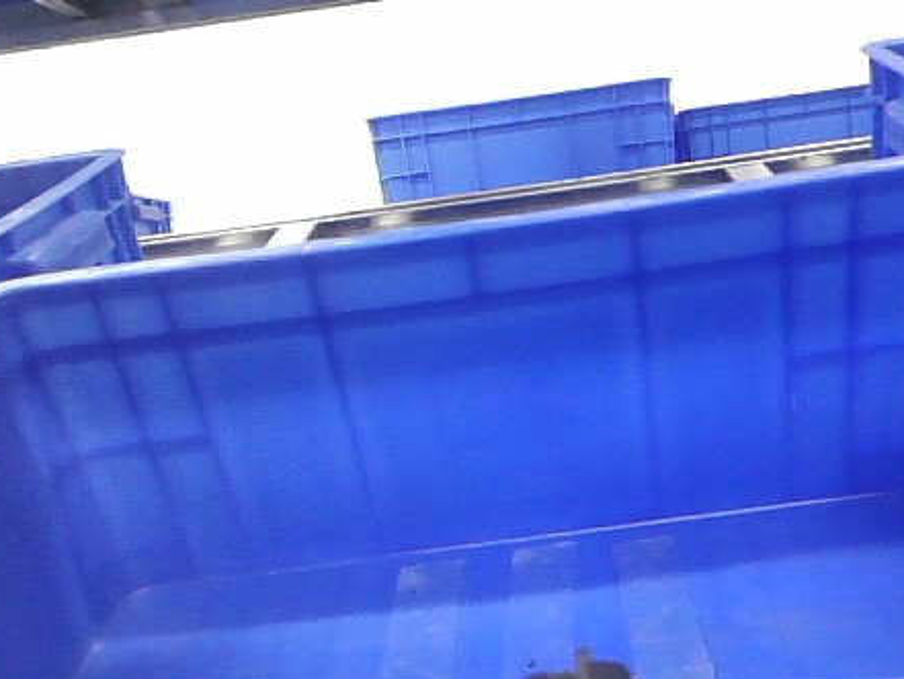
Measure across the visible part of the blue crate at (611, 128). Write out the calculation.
Actual size ≈ 39.2 cm
Edges: (379, 161), (673, 120)
Size in pixels = √((673 − 379)² + (161 − 120)²) = 297 px
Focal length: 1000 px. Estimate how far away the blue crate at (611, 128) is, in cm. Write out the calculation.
Depth = focal length × actual size / size in pixels = 1000 × 39.2 / 297 = 132.0 cm
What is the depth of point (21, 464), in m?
0.42
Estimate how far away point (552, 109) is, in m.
1.32
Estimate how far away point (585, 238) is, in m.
0.42
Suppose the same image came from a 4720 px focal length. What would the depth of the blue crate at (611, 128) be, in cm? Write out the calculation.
Depth = focal length × actual size / size in pixels = 4720 × 39.2 / 297 = 623.0 cm
